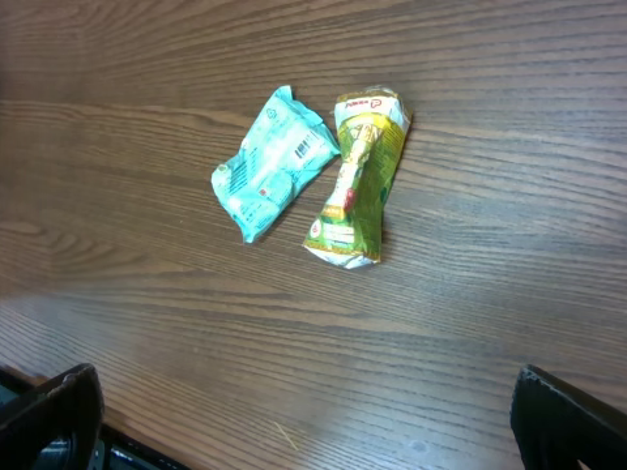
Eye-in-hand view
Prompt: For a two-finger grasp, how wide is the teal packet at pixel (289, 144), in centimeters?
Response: Approximately 7.2 cm.

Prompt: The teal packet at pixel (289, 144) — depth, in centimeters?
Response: Approximately 36.8 cm.

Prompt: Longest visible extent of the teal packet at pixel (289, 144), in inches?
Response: Approximately 4.6 in.

